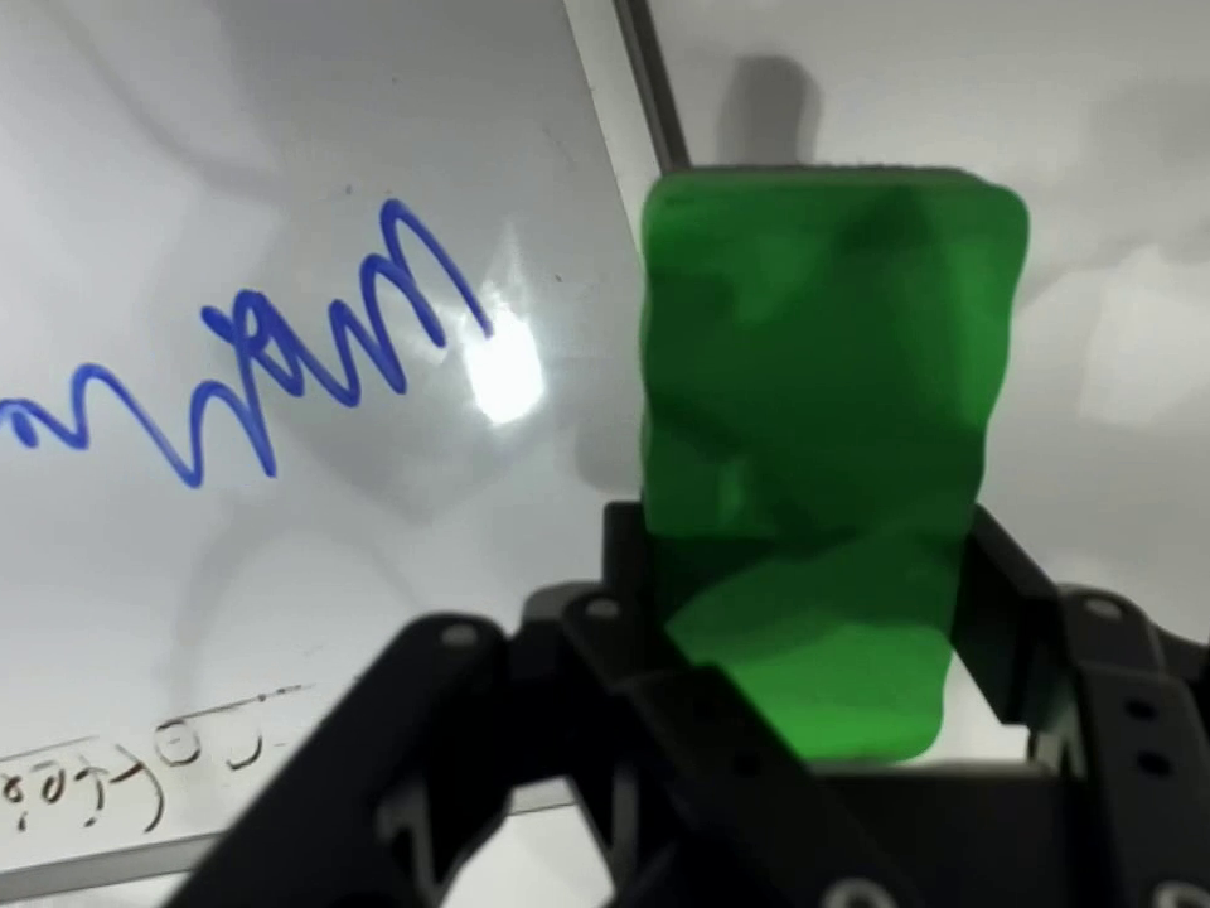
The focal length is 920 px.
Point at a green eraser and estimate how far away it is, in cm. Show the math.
Pixel: (835, 273)
Edge pixels: (643, 461), (982, 465)
Size in the image = √((982 - 643)² + (465 - 461)²) = 339 px
Real size ≈ 5.2 cm
Distance from the camera = focal length × real size / size in the image = 920 × 5.2 / 339 = 14.1 cm
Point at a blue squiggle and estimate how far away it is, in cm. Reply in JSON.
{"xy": [252, 325], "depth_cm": 24.8}
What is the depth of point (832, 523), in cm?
14.7
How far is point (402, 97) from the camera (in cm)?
22.2
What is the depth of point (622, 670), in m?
0.11
